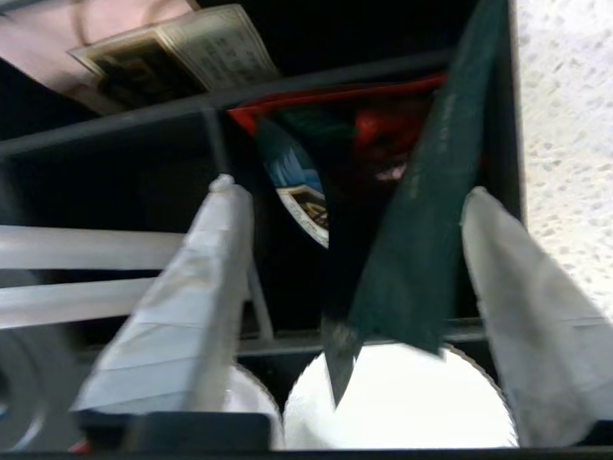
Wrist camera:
- Determine whether pixel (x=290, y=419) is located at a distance greater than 0.4 m from the camera.
- no
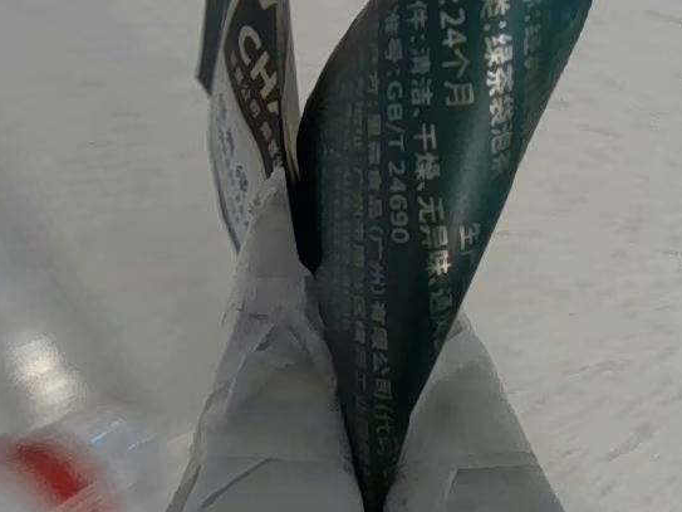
- Determine whether pixel (x=102, y=249) is located at a distance greater than 0.8 m from the camera.
- no
